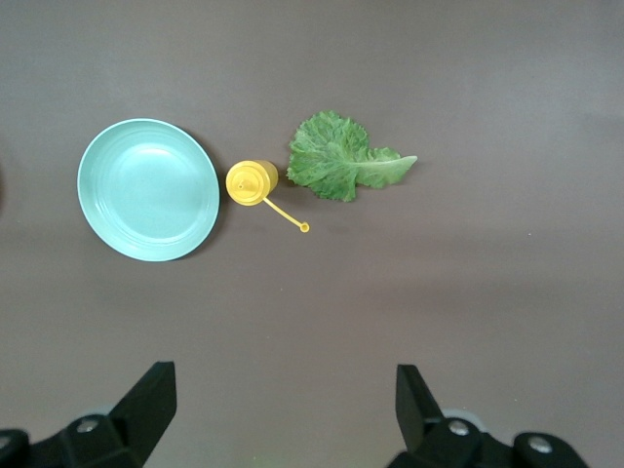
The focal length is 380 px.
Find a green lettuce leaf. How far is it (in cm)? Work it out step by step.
Pixel: (332, 158)
Endpoints: (294, 134), (383, 185)
Size in the image = √((383 − 294)² + (185 − 134)²) = 103 px
Real size ≈ 14.2 cm
Distance = focal length × real size ÷ size in the image = 380 × 14.2 ÷ 103 = 52.4 cm
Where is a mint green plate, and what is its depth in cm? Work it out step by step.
Pixel: (148, 184)
Endpoints: (148, 119), (148, 260)
Size in the image = 260 − 119 = 141 px
Real size ≈ 19.8 cm
Distance = focal length × real size ÷ size in the image = 380 × 19.8 ÷ 141 = 53.4 cm
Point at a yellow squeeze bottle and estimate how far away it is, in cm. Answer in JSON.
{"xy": [252, 179], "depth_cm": 39.5}
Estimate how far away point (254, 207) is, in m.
0.551
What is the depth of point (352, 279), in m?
0.574
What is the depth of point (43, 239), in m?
0.565
